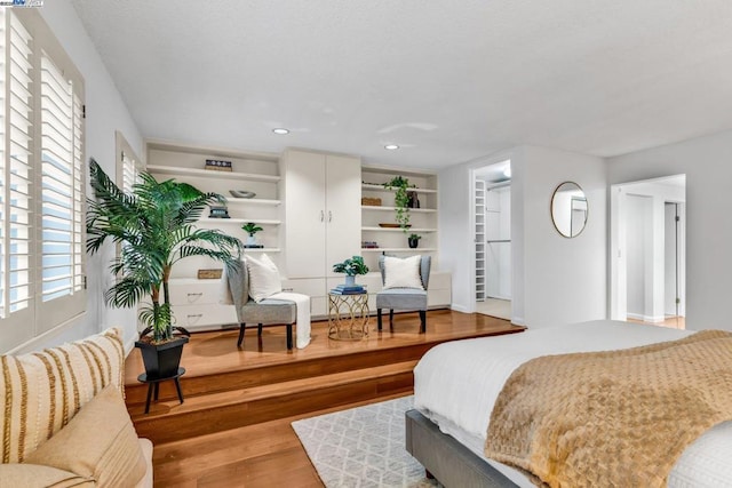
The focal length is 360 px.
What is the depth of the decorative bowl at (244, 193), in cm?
455.9
